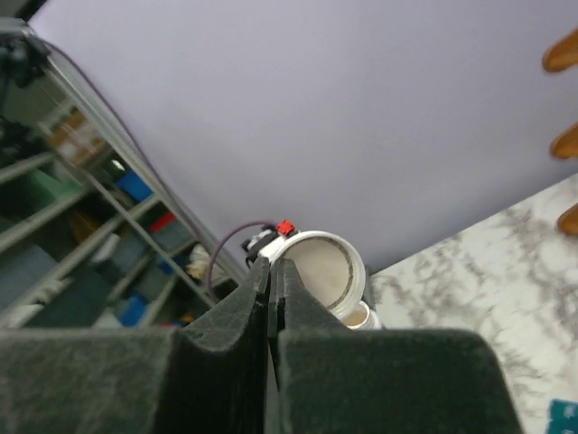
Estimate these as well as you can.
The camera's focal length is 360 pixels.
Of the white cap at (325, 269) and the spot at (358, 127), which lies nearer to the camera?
white cap at (325, 269)

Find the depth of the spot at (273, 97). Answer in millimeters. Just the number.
757

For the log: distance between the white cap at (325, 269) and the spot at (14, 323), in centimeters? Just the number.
206.7

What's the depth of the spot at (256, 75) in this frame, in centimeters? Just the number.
73.9

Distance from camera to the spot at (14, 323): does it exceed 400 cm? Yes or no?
no

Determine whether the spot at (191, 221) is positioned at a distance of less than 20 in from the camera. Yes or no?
no

